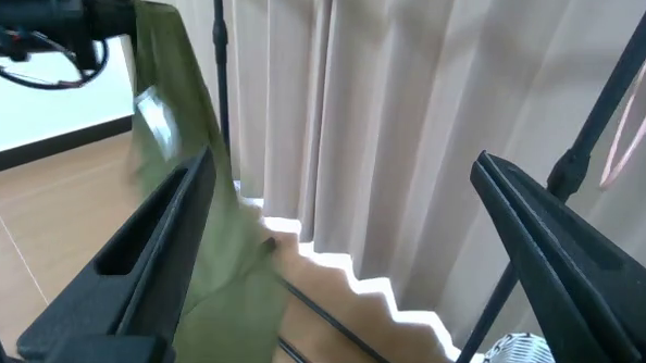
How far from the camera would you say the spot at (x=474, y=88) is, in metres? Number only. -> 0.712
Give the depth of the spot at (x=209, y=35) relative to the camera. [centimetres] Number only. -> 109.2
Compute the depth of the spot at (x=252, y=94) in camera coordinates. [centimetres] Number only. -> 109.4
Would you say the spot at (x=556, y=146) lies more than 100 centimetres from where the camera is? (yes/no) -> no
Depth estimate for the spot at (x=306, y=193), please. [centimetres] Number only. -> 115.7
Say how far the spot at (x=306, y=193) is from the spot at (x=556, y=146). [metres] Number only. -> 0.705
